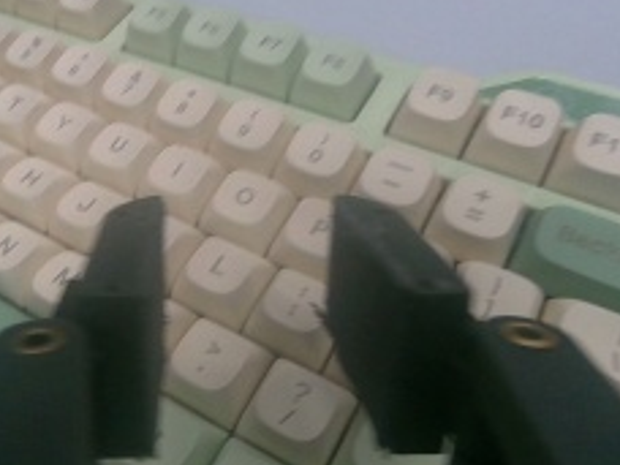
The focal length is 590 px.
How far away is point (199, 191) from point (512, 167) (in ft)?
0.24

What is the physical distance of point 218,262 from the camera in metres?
0.13

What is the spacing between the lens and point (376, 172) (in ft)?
0.45

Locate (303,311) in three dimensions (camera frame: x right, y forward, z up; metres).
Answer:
(-0.002, 0.120, -0.016)

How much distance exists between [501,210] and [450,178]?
0.047 feet

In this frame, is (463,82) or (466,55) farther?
(466,55)

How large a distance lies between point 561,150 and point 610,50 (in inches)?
4.19

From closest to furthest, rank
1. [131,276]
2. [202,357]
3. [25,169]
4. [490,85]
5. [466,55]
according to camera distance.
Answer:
[131,276] < [202,357] < [25,169] < [490,85] < [466,55]

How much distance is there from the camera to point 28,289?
122 mm

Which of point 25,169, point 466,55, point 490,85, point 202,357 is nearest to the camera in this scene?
point 202,357

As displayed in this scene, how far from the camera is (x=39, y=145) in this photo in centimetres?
15.0

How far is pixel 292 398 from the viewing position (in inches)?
4.30

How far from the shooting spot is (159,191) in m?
0.14

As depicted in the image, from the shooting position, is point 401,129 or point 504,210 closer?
point 504,210

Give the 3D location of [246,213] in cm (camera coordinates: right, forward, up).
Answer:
(-1.5, 13.4, 0.4)

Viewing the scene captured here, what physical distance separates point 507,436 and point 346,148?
0.09m

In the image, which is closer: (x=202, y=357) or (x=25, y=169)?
(x=202, y=357)

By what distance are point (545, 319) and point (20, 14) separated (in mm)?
179

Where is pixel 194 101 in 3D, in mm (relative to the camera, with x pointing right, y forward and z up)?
(-30, 151, 34)

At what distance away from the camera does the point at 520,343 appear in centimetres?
7.5

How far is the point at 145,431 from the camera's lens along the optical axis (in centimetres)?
7.4

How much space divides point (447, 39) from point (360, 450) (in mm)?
173

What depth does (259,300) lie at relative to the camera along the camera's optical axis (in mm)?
122
